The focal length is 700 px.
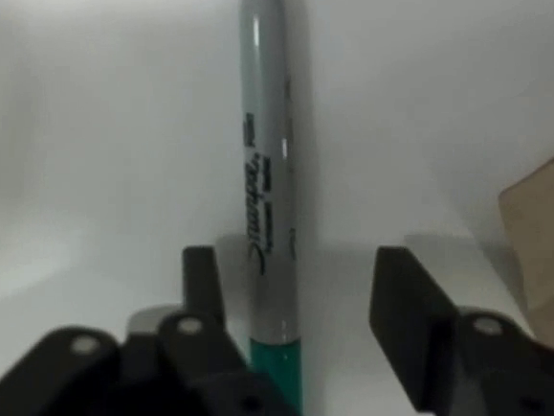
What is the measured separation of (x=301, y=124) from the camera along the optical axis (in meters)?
0.178

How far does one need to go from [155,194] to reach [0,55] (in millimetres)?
50

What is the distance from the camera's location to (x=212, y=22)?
0.168 meters

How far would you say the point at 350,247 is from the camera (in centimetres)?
18.9

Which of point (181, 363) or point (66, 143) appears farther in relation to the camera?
point (66, 143)

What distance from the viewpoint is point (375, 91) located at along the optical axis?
7.09 inches

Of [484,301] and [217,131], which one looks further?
[484,301]

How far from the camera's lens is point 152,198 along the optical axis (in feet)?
0.574

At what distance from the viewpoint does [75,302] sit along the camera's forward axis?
0.581 feet

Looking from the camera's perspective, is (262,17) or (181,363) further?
(262,17)

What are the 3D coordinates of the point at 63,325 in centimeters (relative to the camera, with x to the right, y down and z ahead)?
(-5.6, 3.1, 17.9)

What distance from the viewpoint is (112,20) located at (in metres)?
0.163

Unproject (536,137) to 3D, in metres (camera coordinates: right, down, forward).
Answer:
(0.065, -0.018, 0.191)

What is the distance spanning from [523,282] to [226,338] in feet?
0.333

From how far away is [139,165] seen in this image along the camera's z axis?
0.565ft

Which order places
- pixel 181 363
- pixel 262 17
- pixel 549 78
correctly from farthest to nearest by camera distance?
pixel 549 78 > pixel 262 17 > pixel 181 363

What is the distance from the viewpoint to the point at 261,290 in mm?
178

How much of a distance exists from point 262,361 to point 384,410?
41mm

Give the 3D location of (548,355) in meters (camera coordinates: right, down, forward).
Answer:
(0.047, 0.026, 0.133)

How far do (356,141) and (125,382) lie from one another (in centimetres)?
9.3

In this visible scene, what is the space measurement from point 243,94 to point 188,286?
5.1 centimetres

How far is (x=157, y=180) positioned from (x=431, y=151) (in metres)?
0.070

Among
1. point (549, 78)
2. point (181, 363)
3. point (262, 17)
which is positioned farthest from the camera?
point (549, 78)
